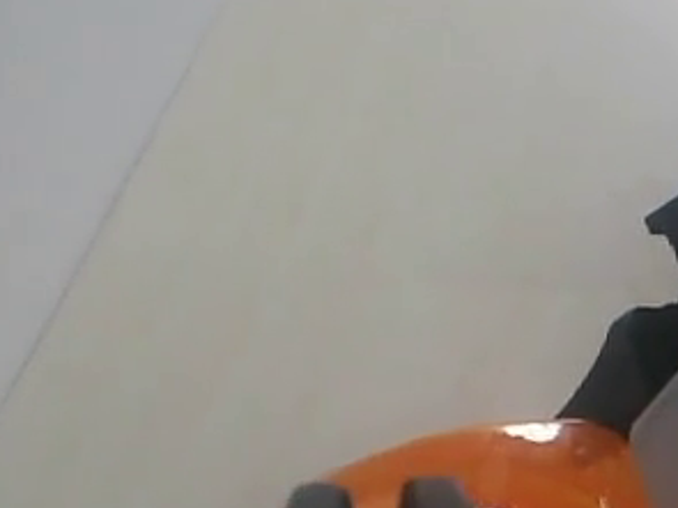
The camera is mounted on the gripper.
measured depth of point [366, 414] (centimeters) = 48.8
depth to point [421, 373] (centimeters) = 49.5
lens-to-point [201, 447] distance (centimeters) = 49.5
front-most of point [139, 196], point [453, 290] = point [453, 290]
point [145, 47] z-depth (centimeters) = 64.7
